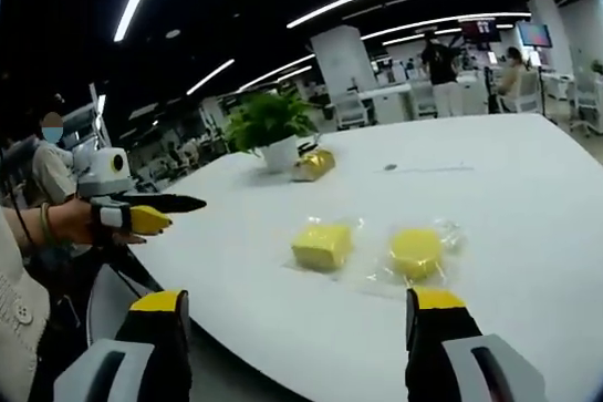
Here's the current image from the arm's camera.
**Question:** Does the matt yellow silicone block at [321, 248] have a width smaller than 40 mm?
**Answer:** no

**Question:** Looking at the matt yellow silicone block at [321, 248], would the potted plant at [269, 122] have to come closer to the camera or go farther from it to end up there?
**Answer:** closer

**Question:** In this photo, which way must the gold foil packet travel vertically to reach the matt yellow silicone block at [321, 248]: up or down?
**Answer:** down

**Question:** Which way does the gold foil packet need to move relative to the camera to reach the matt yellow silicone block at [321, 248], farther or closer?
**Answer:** closer

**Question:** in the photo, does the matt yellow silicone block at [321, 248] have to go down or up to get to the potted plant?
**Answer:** up

